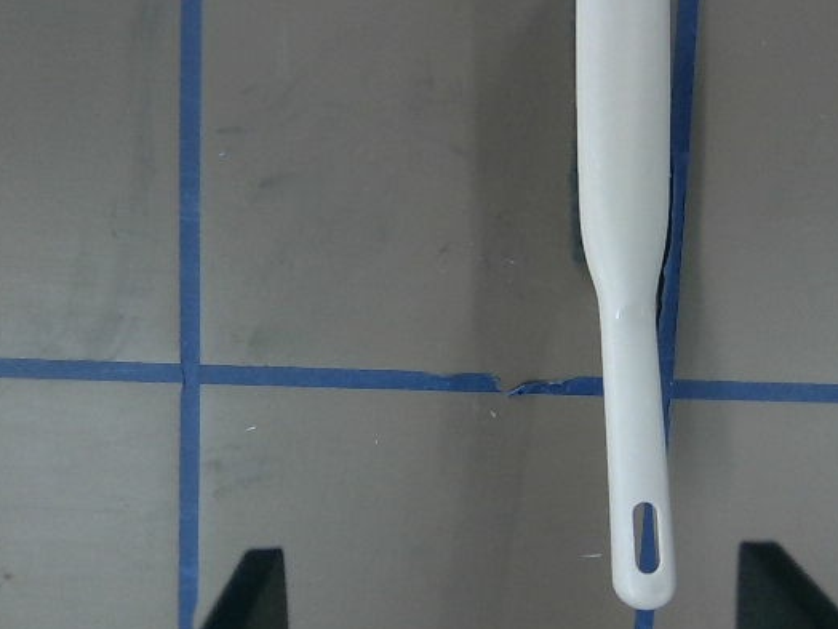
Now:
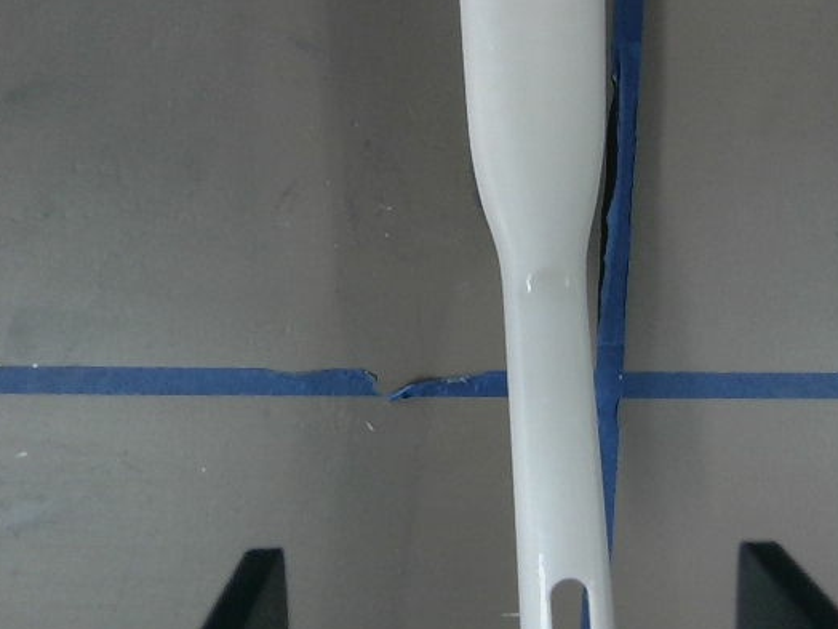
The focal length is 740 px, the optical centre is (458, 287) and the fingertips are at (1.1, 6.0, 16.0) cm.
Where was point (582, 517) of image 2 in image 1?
[654, 464]
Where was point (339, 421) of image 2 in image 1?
[472, 410]
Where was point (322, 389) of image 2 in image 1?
[461, 387]
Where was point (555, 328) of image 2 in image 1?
[636, 344]
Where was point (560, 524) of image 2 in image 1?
[639, 468]
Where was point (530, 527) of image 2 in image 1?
[618, 469]
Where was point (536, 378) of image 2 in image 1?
[624, 376]
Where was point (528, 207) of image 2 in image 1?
[619, 264]
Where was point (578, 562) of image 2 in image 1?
[651, 492]
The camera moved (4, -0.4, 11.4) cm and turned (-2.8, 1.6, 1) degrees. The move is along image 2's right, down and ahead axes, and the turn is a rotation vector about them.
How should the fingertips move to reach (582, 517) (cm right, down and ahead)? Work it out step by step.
In image 1: (654, 464)
Lens distortion: small
Without the rotation = (654, 464) rotated by (2.8, -1.6, -1) degrees = (633, 422)
Disparity in y = 422 - 517 = -95 px
Pixels from centre = 422 - 287 = 135 px
Depth = (focal length * move down - pixels from centre * move ahead) / disparity = (740 * (-0.4) - 135 * 11.4) / (-95) = (-296 - 1539) / (-95) = -1835 / (-95) = 19.3 cm
Right of the camera = (x - centre x) * depth / focal length = (582 - 458) * 19.3 / 740 = 3.2 cm
Down from the camera = (y - centre y) * depth / focal length = (517 - 287) * 19.3 / 740 = 6.0 cm
From the fingertips = (right, down, depth) - fingertips = (3.2, 6.0, 19.3) - (1.1, 6.0, 16.0) = (2.1, 0.0, 3.3) cm
Between the fingers? no
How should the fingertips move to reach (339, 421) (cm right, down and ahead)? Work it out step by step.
In image 1: (472, 410)
Lens distortion: small
Without the rotation = (472, 410) rotated by (2.8, -1.6, -1) degrees = (453, 373)
Disparity in x = 453 - 339 = 114 px
Pixels from centre = 453 - 458 = -5 px
Depth = (focal length * move right - pixels from centre * move ahead) / disparity = (740 * 4 - (-5) * 11.4) / 114 = (2960 - (-57)) / 114 = 3017 / 114 = 26.5 cm
Right of the camera = (x - centre x) * depth / focal length = (339 - 458) * 26.5 / 740 = -4.3 cm
Down from the camera = (y - centre y) * depth / focal length = (421 - 287) * 26.5 / 740 = 4.8 cm
From the fingertips = (right, down, depth) - fingertips = (-4.3, 4.8, 26.5) - (1.1, 6.0, 16.0) = (-5.4, -1.2, 10.5) cm
Between the fingers? no
